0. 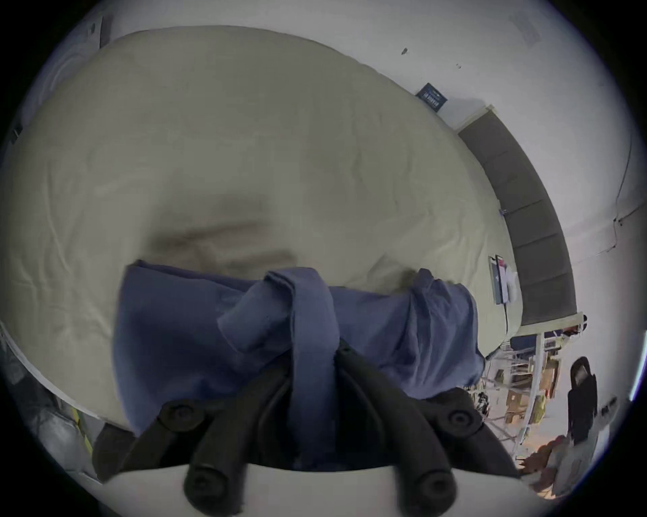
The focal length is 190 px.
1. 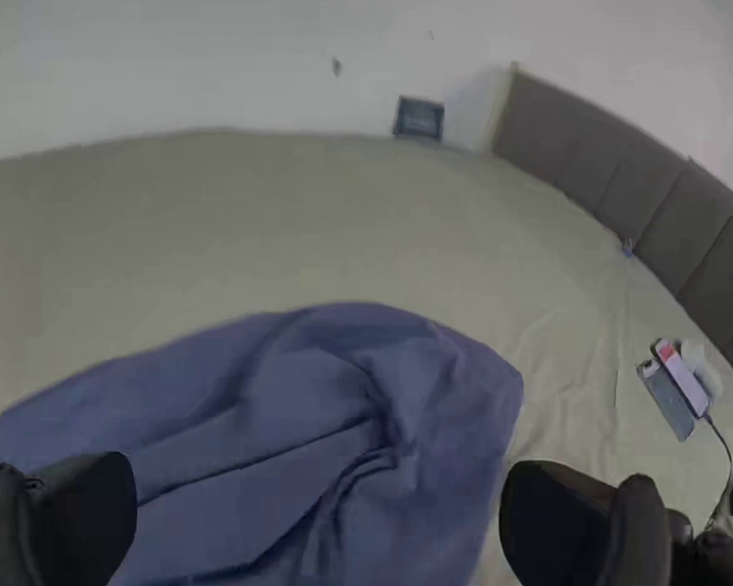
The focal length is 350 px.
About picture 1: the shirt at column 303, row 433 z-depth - 250 millimetres
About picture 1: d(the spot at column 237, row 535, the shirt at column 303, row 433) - 91 millimetres
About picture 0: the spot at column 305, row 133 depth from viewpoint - 212 millimetres
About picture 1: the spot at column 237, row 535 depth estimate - 190 millimetres
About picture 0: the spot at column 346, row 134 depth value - 250 millimetres
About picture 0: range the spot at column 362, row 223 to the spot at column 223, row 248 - 147 millimetres
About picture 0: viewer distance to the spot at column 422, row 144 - 388 millimetres
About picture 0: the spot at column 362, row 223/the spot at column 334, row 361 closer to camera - The spot at column 334, row 361
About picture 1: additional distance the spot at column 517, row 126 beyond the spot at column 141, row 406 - 789 millimetres
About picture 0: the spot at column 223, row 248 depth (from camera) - 138 millimetres
